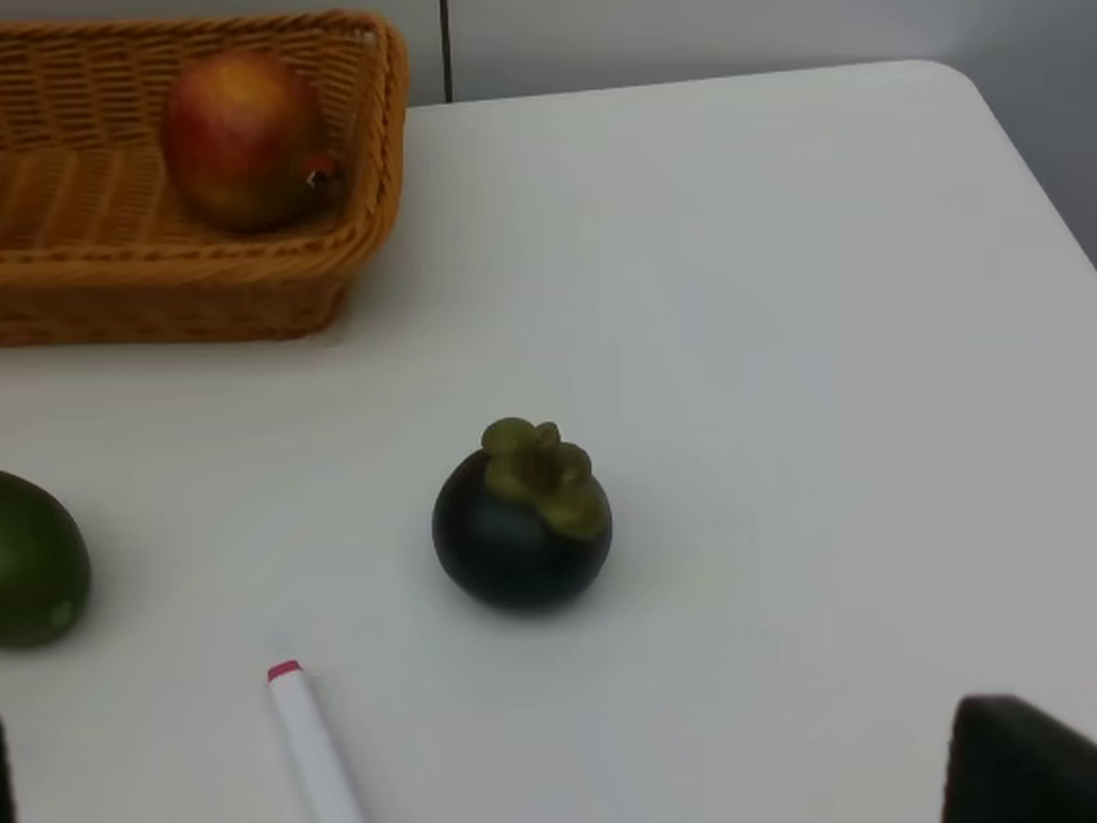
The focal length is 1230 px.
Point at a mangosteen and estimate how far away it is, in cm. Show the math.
Pixel: (520, 512)
Edge pixels: (471, 593), (582, 451)
Apparent size = √((582 − 471)² + (593 − 451)²) = 180 px
Actual size ≈ 6.1 cm
Distance from the camera = focal length × actual size / apparent size = 1230 × 6.1 / 180 = 41.7 cm
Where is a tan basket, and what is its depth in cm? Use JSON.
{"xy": [54, 144], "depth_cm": 63.9}
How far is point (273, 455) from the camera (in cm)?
49.5
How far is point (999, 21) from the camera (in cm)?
62.9
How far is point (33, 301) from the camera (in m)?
0.506
